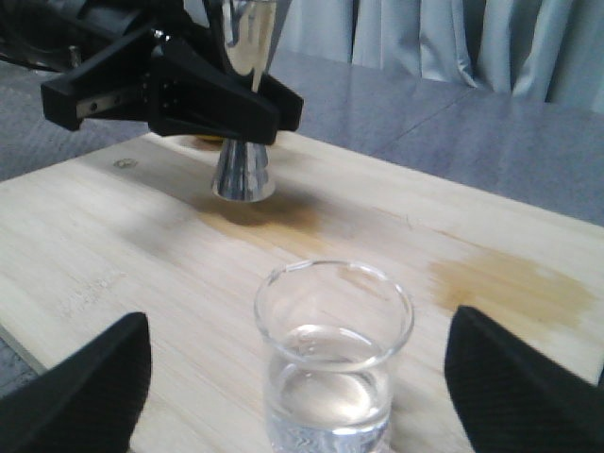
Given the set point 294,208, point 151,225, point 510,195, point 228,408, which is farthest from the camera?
point 510,195

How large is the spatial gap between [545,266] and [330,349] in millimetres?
140

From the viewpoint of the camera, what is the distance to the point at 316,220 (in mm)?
300

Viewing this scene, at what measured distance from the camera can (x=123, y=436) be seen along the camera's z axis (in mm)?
97

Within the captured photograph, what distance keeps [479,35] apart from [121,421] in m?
0.64

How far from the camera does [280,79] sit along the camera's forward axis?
638 millimetres

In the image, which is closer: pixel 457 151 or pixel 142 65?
pixel 142 65

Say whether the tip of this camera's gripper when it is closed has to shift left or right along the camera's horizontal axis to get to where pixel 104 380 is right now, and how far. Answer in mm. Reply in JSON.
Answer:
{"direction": "left", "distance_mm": 39}

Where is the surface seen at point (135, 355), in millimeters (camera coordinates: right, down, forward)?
(-37, 31, 102)

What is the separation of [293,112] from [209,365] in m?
0.15

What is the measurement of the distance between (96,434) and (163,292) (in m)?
0.16

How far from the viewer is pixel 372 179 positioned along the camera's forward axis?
0.35m

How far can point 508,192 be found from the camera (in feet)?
1.23

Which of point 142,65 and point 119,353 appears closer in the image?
point 119,353

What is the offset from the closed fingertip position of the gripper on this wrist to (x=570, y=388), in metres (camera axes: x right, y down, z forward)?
(0.044, -0.003, -0.039)

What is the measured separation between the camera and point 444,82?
65.3 cm

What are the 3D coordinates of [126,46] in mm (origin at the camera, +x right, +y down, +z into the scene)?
(-94, -89, 244)

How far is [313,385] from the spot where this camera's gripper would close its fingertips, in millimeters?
80

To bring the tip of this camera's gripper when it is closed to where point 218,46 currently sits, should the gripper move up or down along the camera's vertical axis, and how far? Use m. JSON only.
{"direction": "up", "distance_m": 0.121}

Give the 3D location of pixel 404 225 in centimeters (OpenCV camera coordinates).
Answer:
(6.3, 0.6, 29.6)

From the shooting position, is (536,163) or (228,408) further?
(536,163)

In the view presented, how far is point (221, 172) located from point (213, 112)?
0.130 ft

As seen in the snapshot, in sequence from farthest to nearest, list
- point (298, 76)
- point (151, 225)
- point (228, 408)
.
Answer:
point (298, 76)
point (151, 225)
point (228, 408)

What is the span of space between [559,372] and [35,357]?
0.20 metres

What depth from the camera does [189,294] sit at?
9.30 inches

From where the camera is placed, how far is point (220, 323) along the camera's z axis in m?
0.22

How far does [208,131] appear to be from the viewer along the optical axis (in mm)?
263
